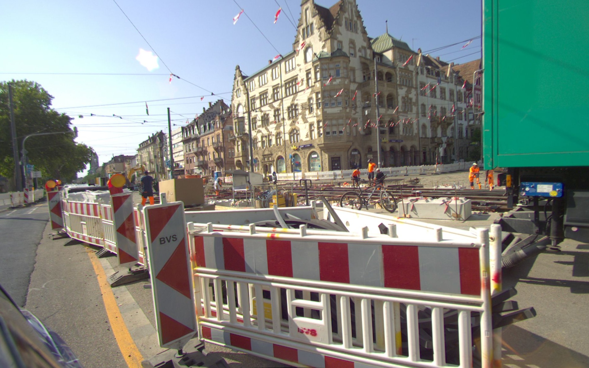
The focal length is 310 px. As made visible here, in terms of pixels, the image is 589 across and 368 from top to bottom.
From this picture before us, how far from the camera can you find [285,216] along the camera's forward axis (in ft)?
29.4

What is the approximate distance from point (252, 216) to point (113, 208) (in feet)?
15.9

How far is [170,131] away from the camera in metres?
32.7

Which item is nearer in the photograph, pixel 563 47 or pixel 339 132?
pixel 563 47

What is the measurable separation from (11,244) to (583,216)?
1003cm

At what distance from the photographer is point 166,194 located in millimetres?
4876

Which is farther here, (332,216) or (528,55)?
(332,216)

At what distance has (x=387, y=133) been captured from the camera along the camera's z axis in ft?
141

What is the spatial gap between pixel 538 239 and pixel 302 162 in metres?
40.8

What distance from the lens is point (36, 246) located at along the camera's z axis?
7.99 metres

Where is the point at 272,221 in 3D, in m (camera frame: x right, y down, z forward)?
(-0.46, 1.00, 8.17)

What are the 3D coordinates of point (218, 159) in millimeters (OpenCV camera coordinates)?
(-16339, -5230, 70414)

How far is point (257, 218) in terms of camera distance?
890cm

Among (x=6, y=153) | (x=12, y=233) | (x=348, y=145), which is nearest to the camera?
(x=12, y=233)

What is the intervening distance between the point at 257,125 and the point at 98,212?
5008 cm

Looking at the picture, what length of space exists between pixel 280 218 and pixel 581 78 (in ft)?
22.6

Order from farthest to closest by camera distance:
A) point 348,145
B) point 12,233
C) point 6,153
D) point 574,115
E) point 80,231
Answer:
point 6,153 → point 348,145 → point 12,233 → point 80,231 → point 574,115

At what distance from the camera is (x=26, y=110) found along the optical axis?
141 feet

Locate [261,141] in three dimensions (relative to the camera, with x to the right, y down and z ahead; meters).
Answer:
(-5.10, -7.16, 54.60)

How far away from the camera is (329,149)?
40.0 meters

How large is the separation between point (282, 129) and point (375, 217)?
42329mm

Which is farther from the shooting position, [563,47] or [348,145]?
[348,145]

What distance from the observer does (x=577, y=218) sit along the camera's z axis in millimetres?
2926
